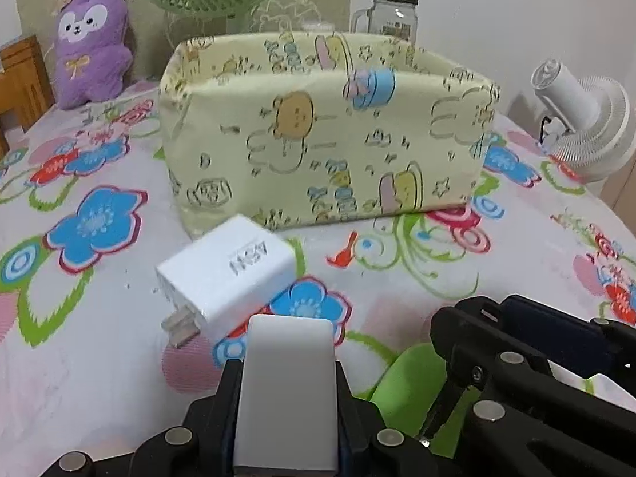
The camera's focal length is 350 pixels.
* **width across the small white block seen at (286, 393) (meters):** 0.025
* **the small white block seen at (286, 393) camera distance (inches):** 3.5
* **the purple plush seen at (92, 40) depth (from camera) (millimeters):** 378
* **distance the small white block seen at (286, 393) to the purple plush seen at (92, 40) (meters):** 0.557
